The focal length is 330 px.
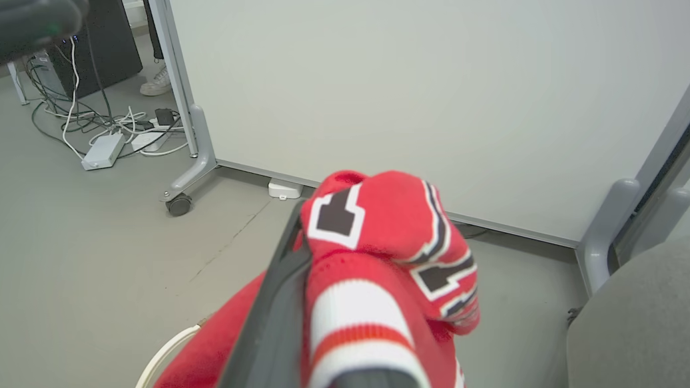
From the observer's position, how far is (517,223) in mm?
711

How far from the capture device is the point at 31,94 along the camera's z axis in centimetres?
157.0

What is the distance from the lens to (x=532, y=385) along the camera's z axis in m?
0.533

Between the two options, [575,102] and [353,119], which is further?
[353,119]

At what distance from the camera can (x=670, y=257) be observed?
351 millimetres

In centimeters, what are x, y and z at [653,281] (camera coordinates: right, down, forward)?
(32.2, 9.2, 34.7)

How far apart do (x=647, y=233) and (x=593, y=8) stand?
0.424 m

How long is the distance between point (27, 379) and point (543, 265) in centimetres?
102.7

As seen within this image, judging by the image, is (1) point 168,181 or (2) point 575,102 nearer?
(2) point 575,102

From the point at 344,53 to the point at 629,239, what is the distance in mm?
657

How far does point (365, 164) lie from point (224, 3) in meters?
0.456

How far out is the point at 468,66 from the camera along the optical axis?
57.1 cm

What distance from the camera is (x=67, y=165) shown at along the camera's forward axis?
1.043 meters

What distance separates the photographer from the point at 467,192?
0.712 meters

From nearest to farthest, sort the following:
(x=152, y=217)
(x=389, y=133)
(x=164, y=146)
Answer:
(x=389, y=133) → (x=152, y=217) → (x=164, y=146)

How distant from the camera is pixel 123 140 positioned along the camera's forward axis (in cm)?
115.2

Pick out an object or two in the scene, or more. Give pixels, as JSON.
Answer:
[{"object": "jersey", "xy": [390, 235]}]

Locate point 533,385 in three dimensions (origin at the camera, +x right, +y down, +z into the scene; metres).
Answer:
(0.304, 0.310, 0.535)
